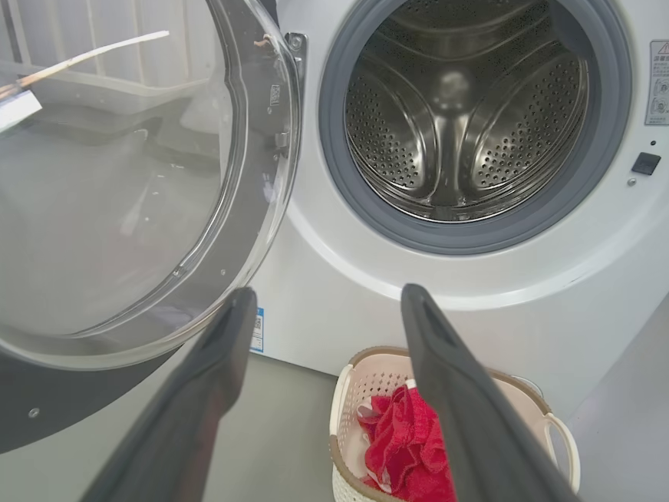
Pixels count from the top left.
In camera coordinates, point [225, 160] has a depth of thirty-six centimetres.
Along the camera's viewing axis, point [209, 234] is thirty-seven centimetres out.
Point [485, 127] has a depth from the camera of seventy-six centimetres.
